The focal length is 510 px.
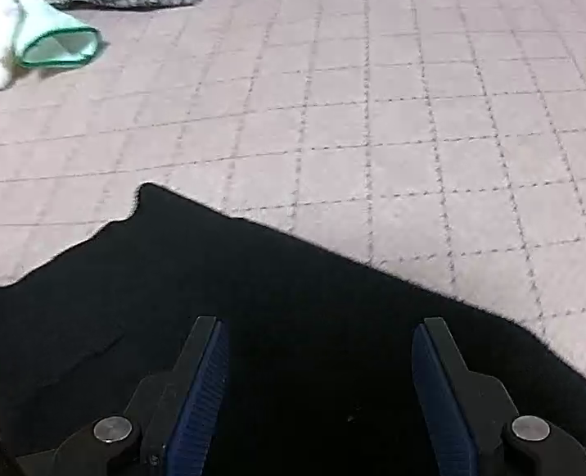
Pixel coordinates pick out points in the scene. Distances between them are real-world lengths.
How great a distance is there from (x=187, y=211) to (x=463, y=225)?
116 millimetres

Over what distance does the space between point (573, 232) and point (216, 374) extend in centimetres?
17.0

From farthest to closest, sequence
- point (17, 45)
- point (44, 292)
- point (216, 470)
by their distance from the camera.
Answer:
point (17, 45) > point (44, 292) > point (216, 470)

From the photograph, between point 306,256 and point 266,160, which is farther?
point 266,160

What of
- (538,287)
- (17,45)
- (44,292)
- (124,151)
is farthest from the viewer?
(17,45)

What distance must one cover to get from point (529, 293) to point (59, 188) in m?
0.237

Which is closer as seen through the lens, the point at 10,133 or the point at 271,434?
the point at 271,434

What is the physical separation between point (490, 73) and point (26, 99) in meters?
0.310

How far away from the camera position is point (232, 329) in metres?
0.156

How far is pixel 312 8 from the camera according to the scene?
0.345 meters

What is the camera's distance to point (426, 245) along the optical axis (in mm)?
207

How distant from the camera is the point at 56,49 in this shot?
321 mm

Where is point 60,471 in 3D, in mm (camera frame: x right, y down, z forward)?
(-36, 37, 67)

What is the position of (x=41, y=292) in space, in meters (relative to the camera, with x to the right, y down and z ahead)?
(-0.090, 0.021, 0.165)

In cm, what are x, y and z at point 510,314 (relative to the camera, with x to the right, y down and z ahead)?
(8.4, 3.0, 18.2)

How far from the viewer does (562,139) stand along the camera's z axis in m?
0.233

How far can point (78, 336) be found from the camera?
6.02 inches

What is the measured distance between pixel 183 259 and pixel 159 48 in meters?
0.219

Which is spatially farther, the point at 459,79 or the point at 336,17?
the point at 336,17

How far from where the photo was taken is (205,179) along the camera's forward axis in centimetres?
24.6

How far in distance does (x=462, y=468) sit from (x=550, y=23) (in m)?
0.337

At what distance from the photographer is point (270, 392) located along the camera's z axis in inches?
5.64

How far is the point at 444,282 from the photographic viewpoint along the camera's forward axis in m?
0.195
